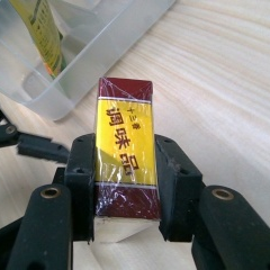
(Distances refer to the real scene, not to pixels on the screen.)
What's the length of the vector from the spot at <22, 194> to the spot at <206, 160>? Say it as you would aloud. Seven inches.
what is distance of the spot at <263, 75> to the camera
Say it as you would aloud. Eight inches.
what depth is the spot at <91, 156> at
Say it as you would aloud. Three inches.
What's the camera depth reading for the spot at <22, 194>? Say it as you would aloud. Ten inches.
